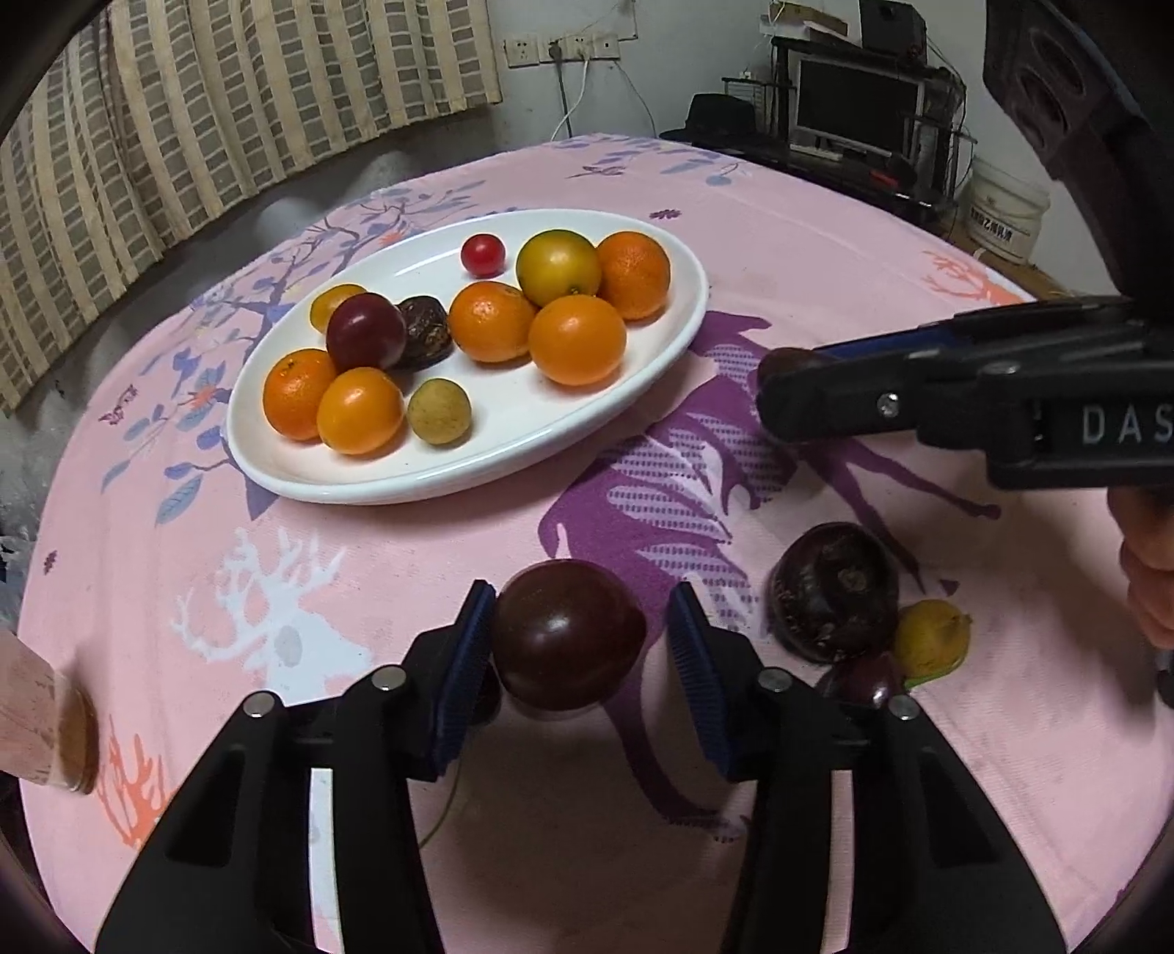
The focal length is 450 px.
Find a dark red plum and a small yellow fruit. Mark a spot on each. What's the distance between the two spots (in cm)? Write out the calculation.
Dark red plum: at (567, 644), depth: about 9.9 cm
Small yellow fruit: at (930, 635), depth: about 9.3 cm
Offset across the image: about 10.1 cm
Depth offset = 9.9 - 9.3 = 0.6 cm
Distance = sqrt(offset across the image^2 + depth offset^2) = sqrt(10.1^2 + 0.6^2) = 10.1 cm
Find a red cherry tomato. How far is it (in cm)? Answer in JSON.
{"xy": [483, 254], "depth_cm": 26.0}
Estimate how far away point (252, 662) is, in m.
0.129
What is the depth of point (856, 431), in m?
0.090
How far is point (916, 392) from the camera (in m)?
0.071
